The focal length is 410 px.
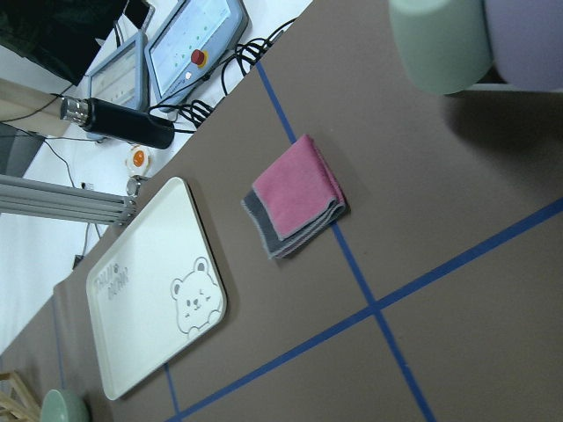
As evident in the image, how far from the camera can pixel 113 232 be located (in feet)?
2.687

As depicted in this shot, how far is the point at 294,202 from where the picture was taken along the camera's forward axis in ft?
1.694

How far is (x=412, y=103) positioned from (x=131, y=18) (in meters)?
0.969

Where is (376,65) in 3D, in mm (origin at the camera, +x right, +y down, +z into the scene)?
(113, -171, 481)

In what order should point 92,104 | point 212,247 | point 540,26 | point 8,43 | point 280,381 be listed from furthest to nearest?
point 8,43, point 92,104, point 212,247, point 280,381, point 540,26

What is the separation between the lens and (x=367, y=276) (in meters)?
0.452

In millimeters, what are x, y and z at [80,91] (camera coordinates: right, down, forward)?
(-622, -365, 1253)

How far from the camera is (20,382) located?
102.6 centimetres

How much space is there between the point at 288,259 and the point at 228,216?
136mm

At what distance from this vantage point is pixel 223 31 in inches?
31.99

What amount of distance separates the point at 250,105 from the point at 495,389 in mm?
475

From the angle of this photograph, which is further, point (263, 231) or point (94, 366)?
point (94, 366)

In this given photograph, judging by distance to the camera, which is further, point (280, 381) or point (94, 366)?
point (94, 366)

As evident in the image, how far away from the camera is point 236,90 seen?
25.35 inches

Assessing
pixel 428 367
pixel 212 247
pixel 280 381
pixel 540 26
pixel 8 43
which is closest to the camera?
pixel 540 26

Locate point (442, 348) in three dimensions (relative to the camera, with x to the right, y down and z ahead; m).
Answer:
(0.155, 0.134, 0.390)

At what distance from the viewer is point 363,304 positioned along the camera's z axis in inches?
17.70

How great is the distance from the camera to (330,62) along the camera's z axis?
20.74 inches

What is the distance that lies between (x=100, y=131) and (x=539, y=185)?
2.546 feet

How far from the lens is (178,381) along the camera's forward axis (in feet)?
2.078

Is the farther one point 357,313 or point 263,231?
point 263,231

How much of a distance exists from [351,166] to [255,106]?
20.3 centimetres

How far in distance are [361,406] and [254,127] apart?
394mm
